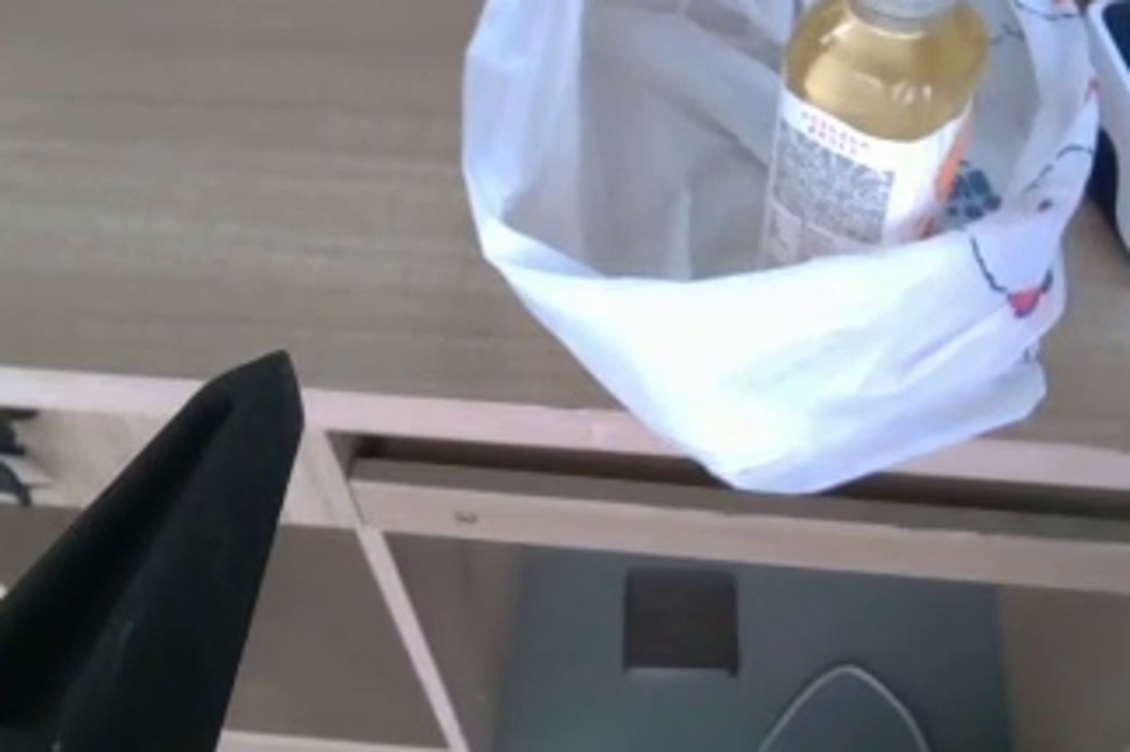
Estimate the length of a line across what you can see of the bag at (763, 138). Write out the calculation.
Actual size ≈ 23.0 cm
Edges: (467, 138), (1093, 138)
Size in pixels = 1093 − 467 = 626 px
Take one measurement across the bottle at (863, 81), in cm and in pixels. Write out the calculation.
Actual size ≈ 5.9 cm
Edges: (784, 71), (974, 97)
Size in pixels = √((974 − 784)² + (97 − 71)²) = 192 px
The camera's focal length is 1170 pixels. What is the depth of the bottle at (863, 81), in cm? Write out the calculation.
Distance from the camera = focal length × actual size ÷ size in pixels = 1170 × 5.9 ÷ 192 = 36.0 cm
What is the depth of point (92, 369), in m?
0.45
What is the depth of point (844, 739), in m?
1.04
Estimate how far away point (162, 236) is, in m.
0.49
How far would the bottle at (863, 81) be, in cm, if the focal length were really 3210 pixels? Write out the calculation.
Distance from the camera = focal length × actual size ÷ size in pixels = 3210 × 5.9 ÷ 192 = 98.6 cm
